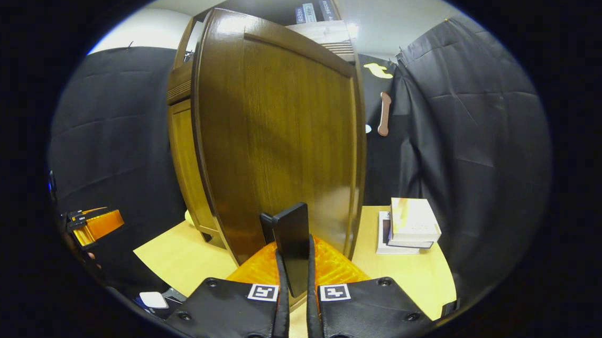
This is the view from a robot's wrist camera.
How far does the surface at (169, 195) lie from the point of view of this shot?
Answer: around 0.590 meters
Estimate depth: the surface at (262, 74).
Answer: around 0.099 meters
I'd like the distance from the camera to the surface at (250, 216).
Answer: around 0.113 meters
